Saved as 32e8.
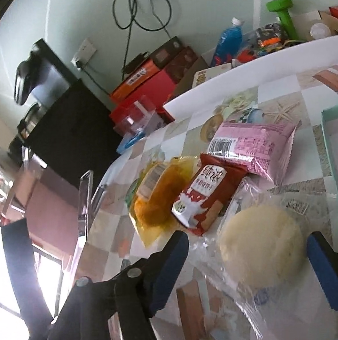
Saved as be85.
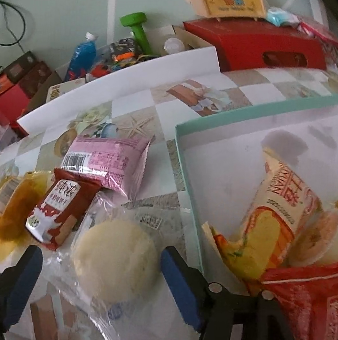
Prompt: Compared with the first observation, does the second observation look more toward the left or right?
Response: Right

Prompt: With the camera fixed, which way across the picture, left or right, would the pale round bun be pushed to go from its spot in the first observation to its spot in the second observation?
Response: Left

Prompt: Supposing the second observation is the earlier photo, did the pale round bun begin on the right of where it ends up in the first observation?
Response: No

